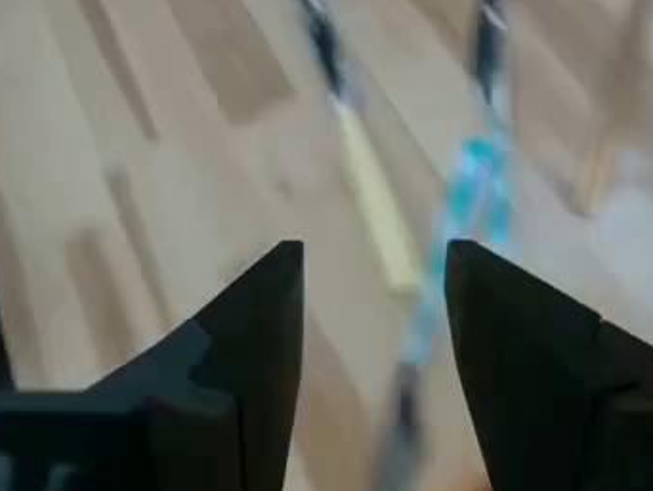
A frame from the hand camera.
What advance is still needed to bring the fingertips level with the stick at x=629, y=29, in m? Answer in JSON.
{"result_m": 0.24}
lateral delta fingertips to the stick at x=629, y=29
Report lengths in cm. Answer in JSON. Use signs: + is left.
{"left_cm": -16}
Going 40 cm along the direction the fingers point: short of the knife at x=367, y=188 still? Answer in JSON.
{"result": false}
